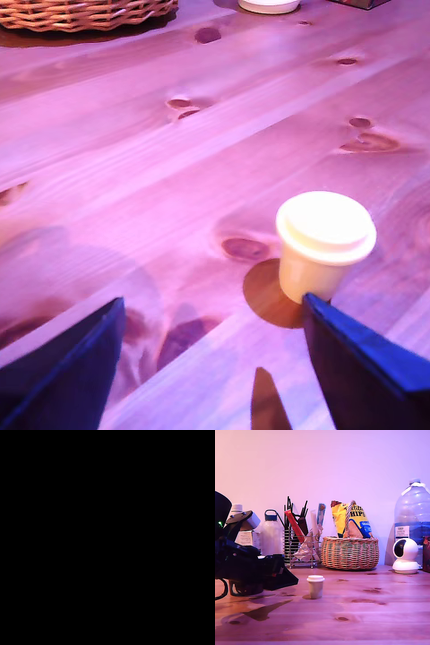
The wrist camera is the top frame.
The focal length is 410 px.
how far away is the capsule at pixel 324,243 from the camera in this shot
The depth is 14.9 centimeters.
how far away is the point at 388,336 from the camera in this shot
The depth is 16.7 centimeters.
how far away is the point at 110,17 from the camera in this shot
The depth is 36.2 centimeters.
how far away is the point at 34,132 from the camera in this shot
The depth is 26.2 centimeters.
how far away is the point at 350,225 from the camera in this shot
The depth is 15.4 centimeters.
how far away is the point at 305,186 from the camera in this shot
The depth is 23.5 centimeters.
